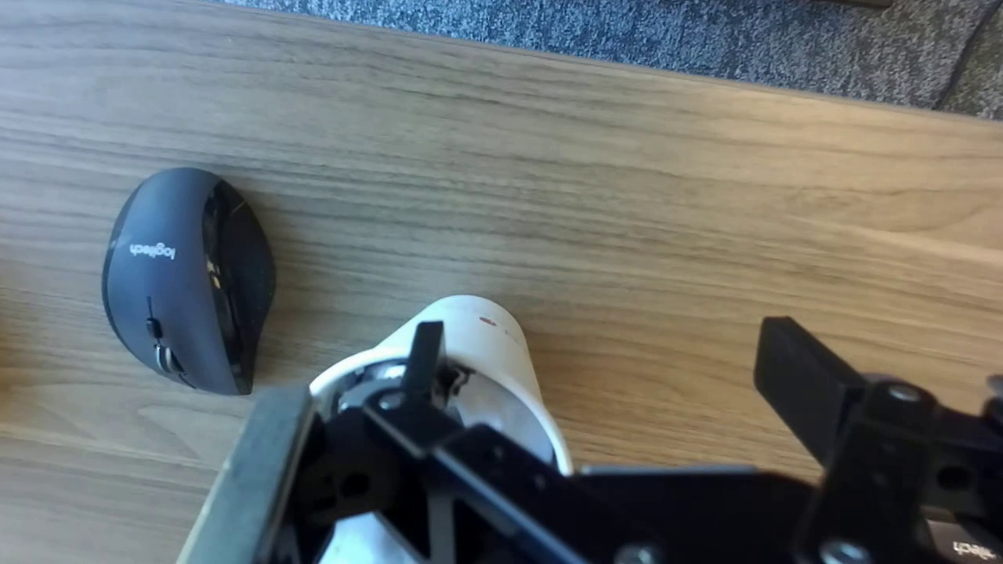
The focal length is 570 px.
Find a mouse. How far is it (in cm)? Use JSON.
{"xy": [190, 265], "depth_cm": 23.6}
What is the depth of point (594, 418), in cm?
27.6
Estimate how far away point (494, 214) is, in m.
0.26
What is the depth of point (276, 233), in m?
0.27
